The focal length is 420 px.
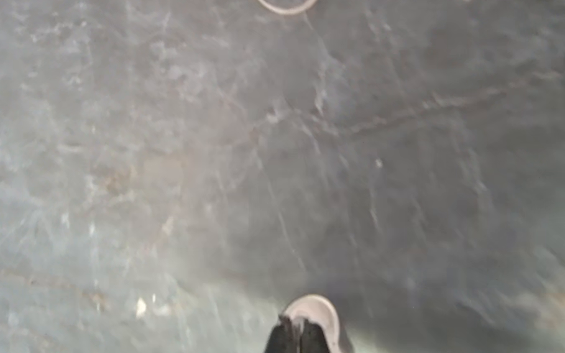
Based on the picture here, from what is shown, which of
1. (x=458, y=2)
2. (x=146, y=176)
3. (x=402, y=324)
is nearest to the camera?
(x=458, y=2)

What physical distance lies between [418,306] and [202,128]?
0.070m

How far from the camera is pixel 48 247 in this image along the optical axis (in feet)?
0.519

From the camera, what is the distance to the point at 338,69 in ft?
0.319

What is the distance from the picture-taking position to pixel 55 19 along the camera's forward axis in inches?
5.07

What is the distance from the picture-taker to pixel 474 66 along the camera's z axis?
85mm

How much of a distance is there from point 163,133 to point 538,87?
9.6 centimetres

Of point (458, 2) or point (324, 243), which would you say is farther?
point (324, 243)

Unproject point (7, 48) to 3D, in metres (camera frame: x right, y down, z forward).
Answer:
(-0.094, -0.041, 0.141)

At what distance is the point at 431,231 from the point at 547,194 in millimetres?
25

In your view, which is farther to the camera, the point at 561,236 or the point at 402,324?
the point at 402,324

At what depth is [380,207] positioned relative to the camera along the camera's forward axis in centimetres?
10.3

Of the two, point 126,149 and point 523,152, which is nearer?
point 523,152

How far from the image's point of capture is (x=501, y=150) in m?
0.088

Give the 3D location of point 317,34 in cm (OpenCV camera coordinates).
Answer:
(0.9, -3.2, 9.7)

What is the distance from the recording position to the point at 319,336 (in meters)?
0.092

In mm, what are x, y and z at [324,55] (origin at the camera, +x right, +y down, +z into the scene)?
(10, -28, 98)

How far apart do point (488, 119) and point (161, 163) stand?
0.089 meters

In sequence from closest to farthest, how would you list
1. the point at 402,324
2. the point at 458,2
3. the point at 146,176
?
the point at 458,2 → the point at 402,324 → the point at 146,176

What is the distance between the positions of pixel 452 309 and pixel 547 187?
3.4cm

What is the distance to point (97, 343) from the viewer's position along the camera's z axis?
16.0 centimetres

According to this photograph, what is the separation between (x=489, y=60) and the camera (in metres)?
0.084

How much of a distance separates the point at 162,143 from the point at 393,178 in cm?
6.7
